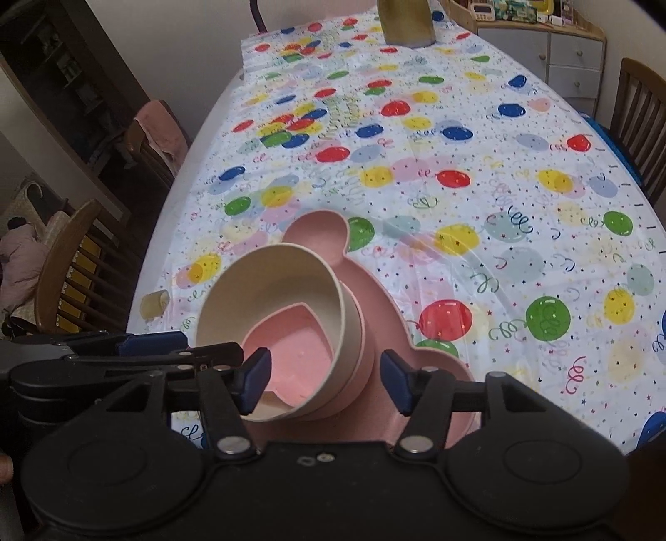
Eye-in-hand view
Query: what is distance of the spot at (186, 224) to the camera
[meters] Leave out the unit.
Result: 0.455
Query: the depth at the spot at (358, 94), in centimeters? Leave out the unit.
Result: 51.6
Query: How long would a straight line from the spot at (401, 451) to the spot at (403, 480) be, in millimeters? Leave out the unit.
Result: 8
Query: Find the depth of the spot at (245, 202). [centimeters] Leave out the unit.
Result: 43.3
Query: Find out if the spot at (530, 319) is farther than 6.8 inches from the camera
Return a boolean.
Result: True
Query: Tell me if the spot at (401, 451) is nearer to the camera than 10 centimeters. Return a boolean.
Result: True
